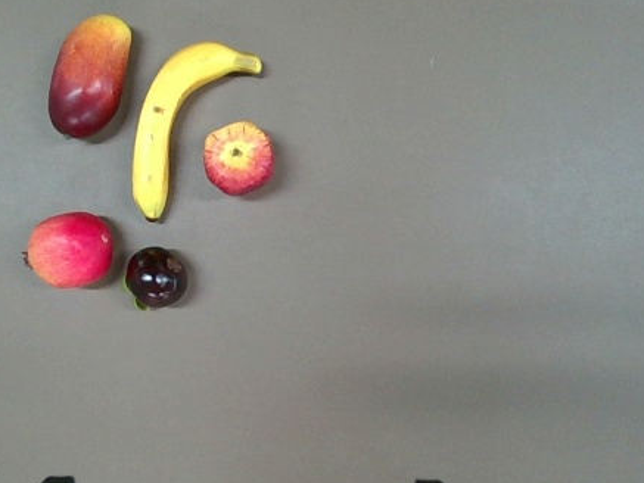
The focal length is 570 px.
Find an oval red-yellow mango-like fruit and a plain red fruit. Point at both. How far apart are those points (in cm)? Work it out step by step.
Oval red-yellow mango-like fruit: pixel (87, 81), depth ≈ 52.8 cm
Plain red fruit: pixel (71, 249), depth ≈ 53.6 cm
Offset in the image plane ≈ 15.7 cm
Depth offset = 53.6 − 52.8 = 0.8 cm
Straight-line distance = √(offset in the image plane² + depth offset²) = √(15.7² + 0.8²) = 15.7 cm
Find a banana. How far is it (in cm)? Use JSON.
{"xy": [205, 62], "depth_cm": 54.6}
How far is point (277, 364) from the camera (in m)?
0.604
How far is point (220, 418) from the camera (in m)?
0.611
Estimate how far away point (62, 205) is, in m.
0.591
